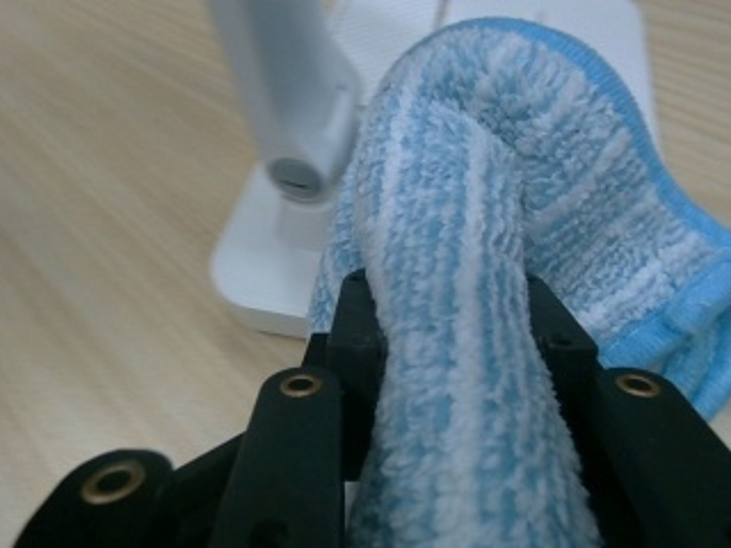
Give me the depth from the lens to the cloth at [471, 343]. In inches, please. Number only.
2.6
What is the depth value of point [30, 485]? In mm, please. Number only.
126
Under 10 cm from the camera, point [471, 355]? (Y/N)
Y
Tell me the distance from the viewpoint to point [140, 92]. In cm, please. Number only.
21.2
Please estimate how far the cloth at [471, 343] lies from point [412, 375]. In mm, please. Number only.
9
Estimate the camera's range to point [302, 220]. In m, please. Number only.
0.148
